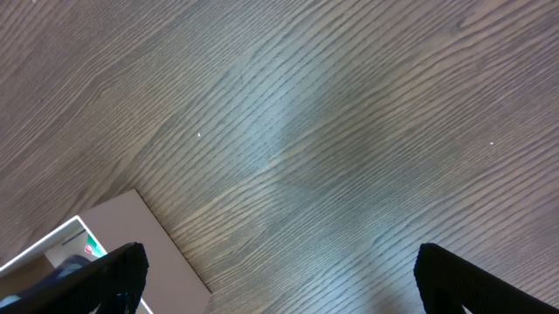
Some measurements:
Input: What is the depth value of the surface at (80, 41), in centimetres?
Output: about 36 cm
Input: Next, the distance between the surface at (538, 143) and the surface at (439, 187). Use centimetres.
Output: about 12 cm
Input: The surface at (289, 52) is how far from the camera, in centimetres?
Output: about 34 cm
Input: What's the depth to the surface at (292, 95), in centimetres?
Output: about 35 cm
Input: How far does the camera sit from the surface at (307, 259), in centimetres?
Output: about 38 cm
